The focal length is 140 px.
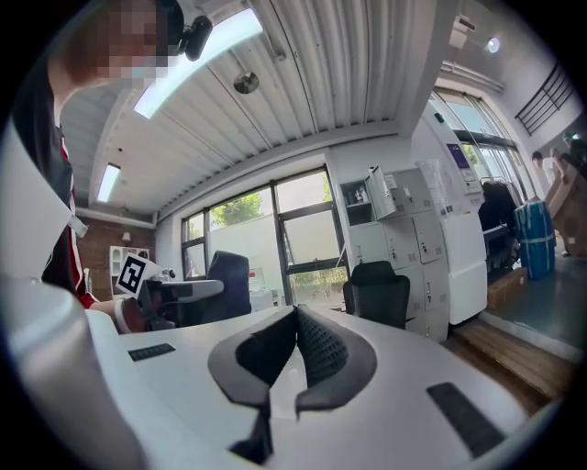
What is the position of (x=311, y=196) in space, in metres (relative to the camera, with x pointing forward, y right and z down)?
(2.183, 0.264, -0.664)

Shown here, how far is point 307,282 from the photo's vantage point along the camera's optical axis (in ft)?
6.70

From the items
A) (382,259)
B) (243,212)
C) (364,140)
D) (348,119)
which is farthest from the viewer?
(243,212)

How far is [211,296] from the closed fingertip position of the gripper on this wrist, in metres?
0.16

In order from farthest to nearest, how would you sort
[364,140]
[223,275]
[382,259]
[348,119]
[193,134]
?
1. [364,140]
2. [348,119]
3. [193,134]
4. [382,259]
5. [223,275]

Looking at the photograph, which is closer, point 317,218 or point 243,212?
point 317,218

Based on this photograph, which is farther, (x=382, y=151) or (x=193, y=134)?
(x=382, y=151)

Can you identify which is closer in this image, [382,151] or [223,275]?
[223,275]

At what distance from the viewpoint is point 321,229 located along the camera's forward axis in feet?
6.83

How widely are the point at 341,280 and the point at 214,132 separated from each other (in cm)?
274.7

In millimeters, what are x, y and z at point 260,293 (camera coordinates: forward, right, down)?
(1661, -431, 699)

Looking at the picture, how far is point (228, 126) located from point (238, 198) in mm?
1349

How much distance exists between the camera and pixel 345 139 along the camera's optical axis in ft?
5.66

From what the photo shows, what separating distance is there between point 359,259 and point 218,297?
3.884ft

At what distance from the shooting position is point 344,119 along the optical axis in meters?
1.58

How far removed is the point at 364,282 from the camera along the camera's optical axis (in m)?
1.03

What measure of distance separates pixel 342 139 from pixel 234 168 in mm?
1814

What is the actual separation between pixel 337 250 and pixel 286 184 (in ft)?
4.57

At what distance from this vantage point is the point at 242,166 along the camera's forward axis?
6.900 feet

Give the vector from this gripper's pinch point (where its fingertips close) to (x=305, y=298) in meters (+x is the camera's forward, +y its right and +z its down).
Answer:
(1.931, 0.174, 0.885)

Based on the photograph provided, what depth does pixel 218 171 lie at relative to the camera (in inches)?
88.06

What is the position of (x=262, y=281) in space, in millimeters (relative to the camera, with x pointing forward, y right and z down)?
(1736, -420, 564)

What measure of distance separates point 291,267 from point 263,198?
1291 mm

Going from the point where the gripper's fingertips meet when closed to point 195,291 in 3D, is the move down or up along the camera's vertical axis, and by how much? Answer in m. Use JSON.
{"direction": "down", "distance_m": 0.028}

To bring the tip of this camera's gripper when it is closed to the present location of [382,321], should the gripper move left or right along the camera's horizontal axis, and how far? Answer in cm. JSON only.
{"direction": "right", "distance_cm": 69.3}

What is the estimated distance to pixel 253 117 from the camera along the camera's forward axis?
4.569ft

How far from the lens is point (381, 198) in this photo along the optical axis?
41.12 inches
